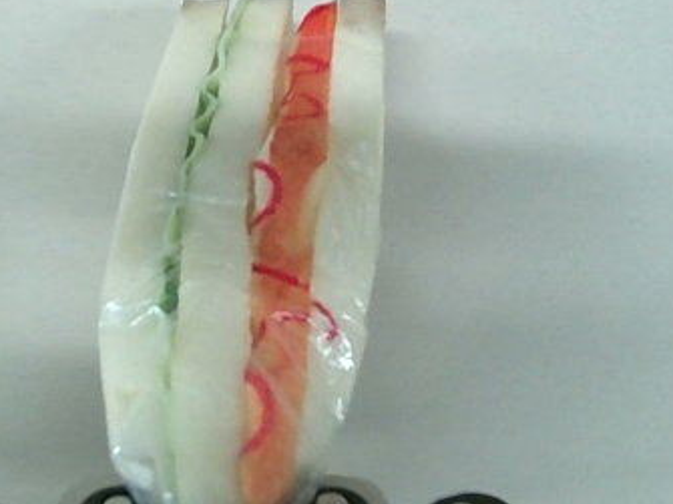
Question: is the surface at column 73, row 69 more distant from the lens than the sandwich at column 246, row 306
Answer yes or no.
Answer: Yes

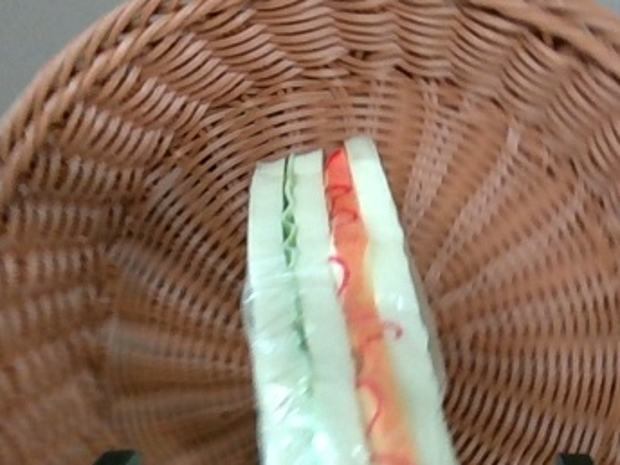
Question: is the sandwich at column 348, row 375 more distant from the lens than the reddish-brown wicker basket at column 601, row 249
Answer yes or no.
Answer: No

